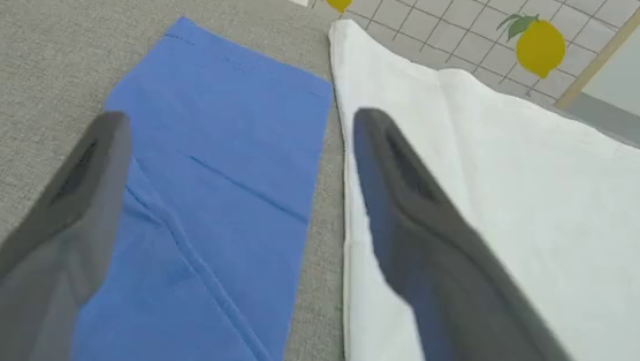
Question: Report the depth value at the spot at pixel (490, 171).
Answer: about 353 mm

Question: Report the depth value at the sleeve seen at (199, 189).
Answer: about 250 mm

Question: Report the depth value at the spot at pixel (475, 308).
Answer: about 77 mm

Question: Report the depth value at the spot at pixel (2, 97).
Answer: about 241 mm

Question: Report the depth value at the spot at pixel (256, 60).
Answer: about 336 mm

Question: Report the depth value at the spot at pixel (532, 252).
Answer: about 317 mm

